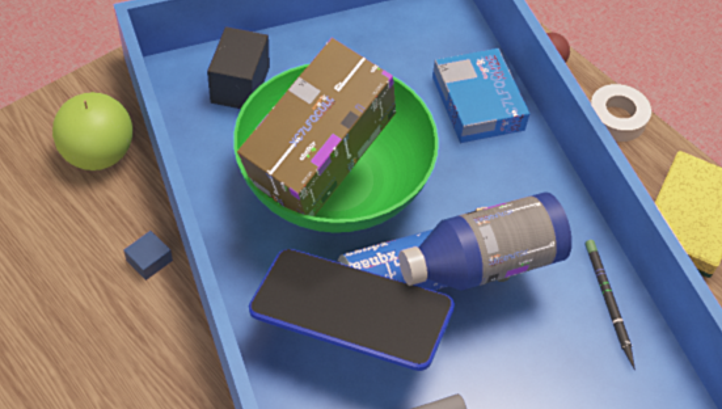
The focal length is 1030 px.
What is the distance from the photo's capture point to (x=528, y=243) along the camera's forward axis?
2.810ft

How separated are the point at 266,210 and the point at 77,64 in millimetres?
1284

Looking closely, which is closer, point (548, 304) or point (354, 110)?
point (354, 110)

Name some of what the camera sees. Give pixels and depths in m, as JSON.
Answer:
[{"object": "phone", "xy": [353, 308], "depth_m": 0.850}, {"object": "block", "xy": [148, 254], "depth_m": 0.928}, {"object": "bottle", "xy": [492, 244], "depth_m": 0.848}]

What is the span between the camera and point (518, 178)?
3.340ft

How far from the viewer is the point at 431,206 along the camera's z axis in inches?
39.14

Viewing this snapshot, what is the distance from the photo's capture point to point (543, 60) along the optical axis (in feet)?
3.381

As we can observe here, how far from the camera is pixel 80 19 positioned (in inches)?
86.74

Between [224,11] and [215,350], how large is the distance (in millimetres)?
375

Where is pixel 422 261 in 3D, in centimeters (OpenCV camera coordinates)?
(5.1, 4.7, 84.9)

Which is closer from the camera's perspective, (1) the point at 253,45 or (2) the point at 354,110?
(2) the point at 354,110

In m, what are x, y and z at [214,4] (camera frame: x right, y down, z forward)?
(-0.152, -0.207, 1.063)

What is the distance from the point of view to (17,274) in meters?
0.933

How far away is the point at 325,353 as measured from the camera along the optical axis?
35.40 inches

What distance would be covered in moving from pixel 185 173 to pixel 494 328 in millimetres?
332

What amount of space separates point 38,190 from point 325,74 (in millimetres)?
314

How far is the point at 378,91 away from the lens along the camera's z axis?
87.5 centimetres
